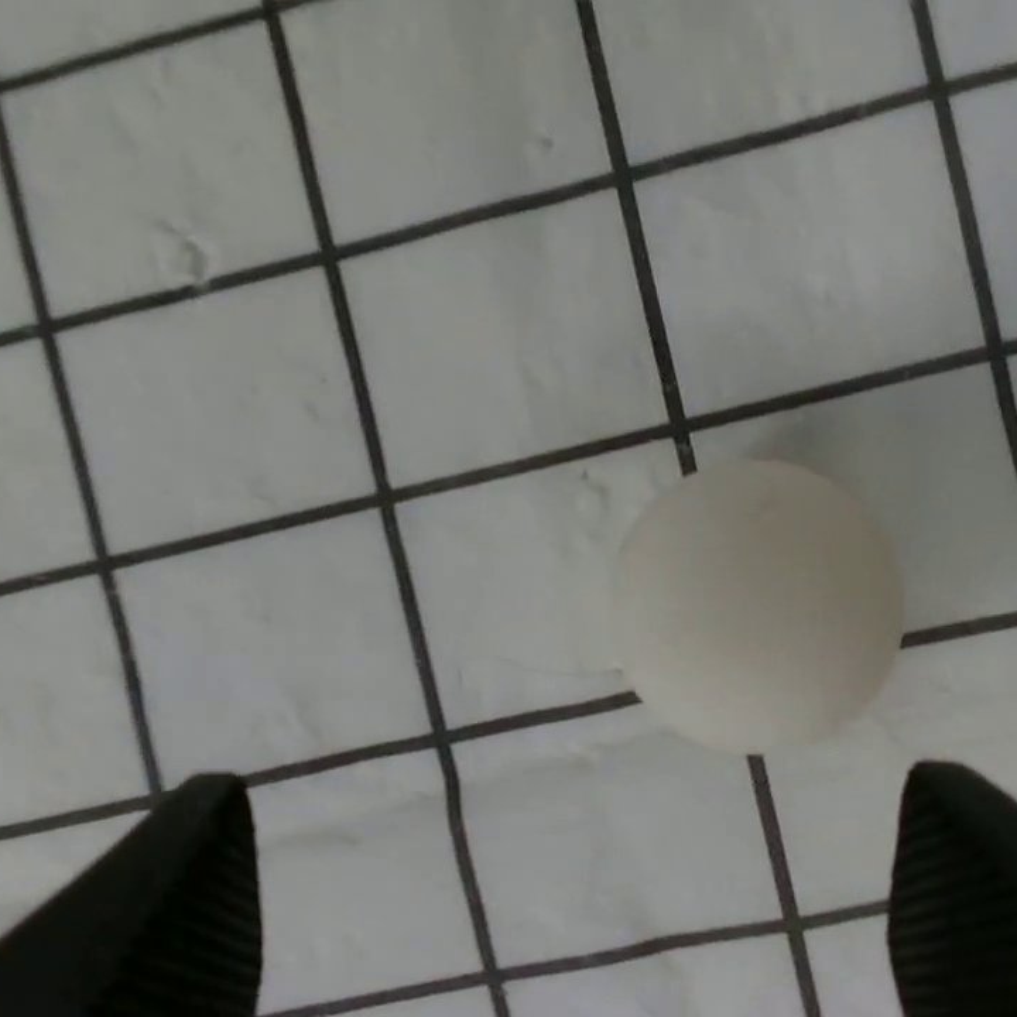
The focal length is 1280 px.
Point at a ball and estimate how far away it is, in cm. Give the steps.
Pixel: (754, 574)
Endpoints: (611, 622), (901, 590)
Apparent size = √((901 - 611)² + (622 - 590)²) = 292 px
True size ≈ 4.5 cm
Distance = focal length × true size / apparent size = 1280 × 4.5 / 292 = 19.7 cm
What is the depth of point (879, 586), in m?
0.191
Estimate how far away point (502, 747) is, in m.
0.214
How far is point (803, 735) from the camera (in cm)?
19.5
